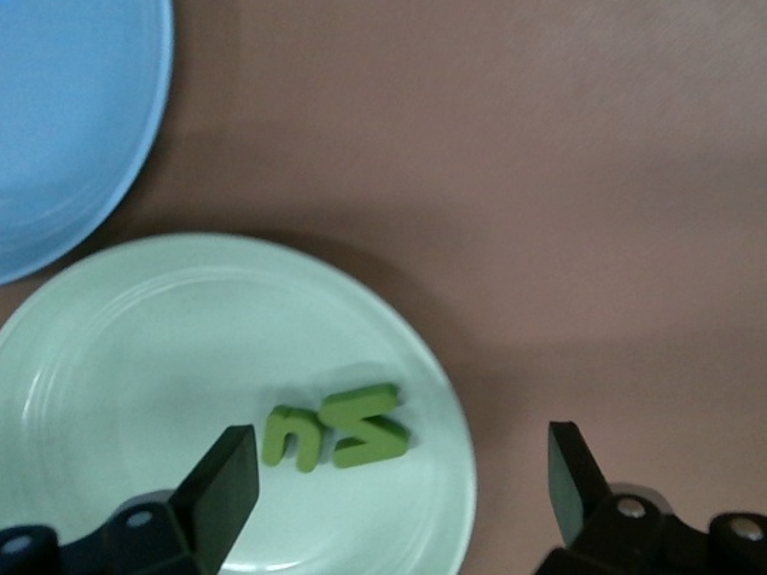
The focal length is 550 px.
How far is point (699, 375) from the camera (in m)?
0.225
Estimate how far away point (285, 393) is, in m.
0.226
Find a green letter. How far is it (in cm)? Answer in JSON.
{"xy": [356, 412], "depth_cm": 21.9}
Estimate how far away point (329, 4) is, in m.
0.204
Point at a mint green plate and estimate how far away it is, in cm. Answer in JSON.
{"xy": [167, 340], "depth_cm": 22.3}
